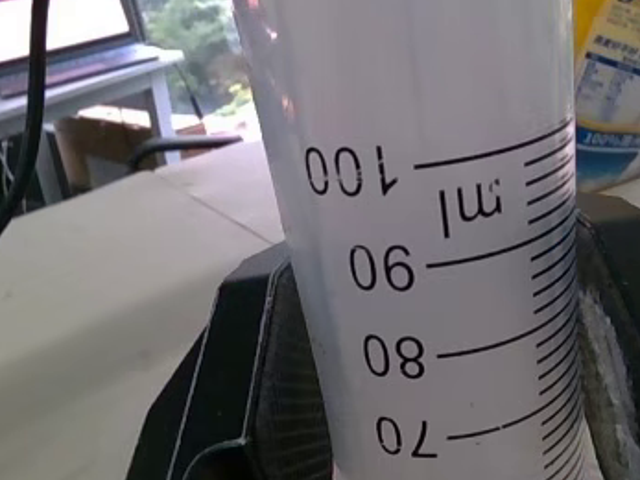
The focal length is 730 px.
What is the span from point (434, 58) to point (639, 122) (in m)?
0.426

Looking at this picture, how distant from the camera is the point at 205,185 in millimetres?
582

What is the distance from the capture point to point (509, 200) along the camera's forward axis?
0.234ft

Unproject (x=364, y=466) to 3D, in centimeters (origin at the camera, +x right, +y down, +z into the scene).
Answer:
(0.5, 2.6, 8.4)

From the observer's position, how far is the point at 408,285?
7.3cm

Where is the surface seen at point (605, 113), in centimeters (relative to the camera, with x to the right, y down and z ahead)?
(17.8, -7.9, 44.1)

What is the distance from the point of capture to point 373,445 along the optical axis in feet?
0.270

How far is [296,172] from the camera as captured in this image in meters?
0.075

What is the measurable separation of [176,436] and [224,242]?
41.5 cm

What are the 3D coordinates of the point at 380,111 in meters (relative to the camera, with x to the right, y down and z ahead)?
(0.006, -0.012, 0.068)

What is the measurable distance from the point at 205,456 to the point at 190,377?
0.011 m

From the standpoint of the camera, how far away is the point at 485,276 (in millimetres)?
72

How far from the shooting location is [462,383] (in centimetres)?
7.6

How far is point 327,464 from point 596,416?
3.2 cm

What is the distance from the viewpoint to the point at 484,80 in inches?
2.66

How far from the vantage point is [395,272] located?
72mm

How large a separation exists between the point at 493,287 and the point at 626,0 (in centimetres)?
39.0
